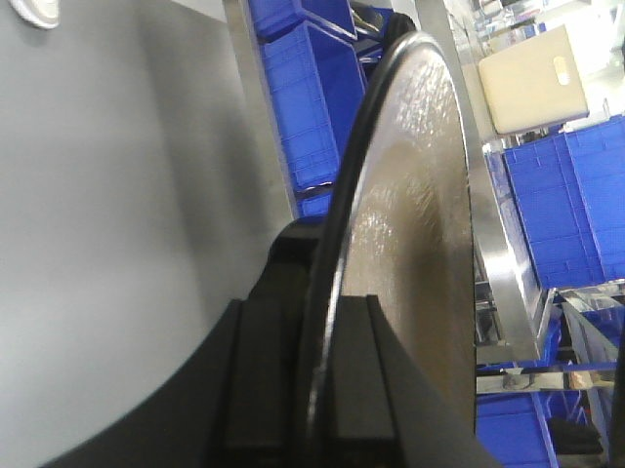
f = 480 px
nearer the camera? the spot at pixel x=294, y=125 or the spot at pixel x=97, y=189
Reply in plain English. The spot at pixel x=97, y=189 is nearer.
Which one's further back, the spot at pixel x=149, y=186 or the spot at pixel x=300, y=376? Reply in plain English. I think the spot at pixel x=149, y=186.
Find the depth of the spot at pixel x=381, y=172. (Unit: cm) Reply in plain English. Estimated at 17.3 cm.
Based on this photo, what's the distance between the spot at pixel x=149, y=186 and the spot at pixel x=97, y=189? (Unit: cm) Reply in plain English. ~26.8 cm
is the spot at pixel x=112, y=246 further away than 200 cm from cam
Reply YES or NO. NO
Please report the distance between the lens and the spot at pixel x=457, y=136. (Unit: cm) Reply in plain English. 21.8 cm.
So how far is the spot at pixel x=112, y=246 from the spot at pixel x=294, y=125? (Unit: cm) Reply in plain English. It comes to 62.3 cm.
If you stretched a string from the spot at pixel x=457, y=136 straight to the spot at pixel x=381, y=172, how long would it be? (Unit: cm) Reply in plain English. About 6.5 cm, straight-line.
